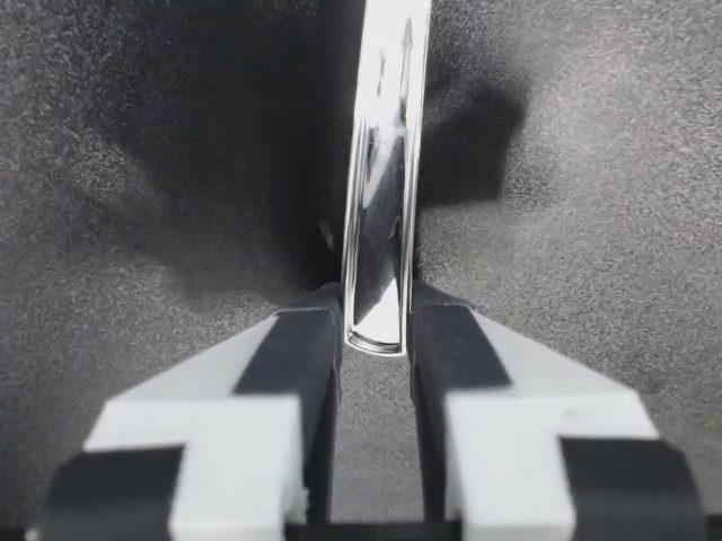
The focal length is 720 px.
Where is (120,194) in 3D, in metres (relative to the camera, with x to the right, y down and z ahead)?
(-0.053, -0.015, 0.144)

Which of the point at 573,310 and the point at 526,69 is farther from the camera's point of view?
the point at 573,310

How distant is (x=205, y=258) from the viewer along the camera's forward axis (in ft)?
0.51

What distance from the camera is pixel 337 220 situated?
152mm

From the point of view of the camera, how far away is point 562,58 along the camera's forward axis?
14.0 centimetres

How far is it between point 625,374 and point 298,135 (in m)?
0.10

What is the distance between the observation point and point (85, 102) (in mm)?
134

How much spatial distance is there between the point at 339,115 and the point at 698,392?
4.78 inches

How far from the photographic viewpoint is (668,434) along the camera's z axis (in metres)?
0.20

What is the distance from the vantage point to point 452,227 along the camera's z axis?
0.16 m

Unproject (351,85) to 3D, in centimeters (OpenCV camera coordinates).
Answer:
(-0.6, -3.5, 13.7)

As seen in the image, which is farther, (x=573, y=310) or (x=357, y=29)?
(x=573, y=310)

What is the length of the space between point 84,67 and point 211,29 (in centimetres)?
2.4

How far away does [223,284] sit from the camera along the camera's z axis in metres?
0.16

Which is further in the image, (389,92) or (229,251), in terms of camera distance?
(229,251)

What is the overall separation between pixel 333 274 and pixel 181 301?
0.112 feet

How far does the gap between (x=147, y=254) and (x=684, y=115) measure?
116mm

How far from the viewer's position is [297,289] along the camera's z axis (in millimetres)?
160

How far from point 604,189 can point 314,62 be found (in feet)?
0.22

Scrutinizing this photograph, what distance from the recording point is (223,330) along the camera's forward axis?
0.16 meters

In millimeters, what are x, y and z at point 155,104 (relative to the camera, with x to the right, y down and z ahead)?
(-43, -31, 136)
